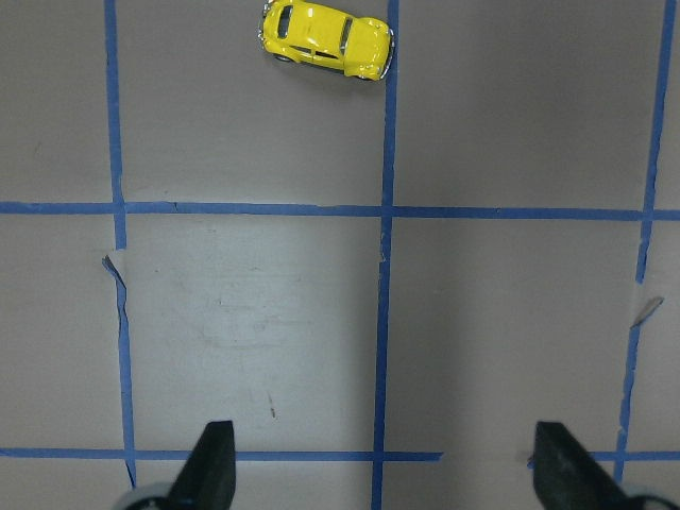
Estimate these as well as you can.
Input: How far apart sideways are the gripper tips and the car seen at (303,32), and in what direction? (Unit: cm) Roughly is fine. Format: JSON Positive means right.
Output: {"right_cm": -4}
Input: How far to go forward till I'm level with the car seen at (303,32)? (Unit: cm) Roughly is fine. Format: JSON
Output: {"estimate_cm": 26}
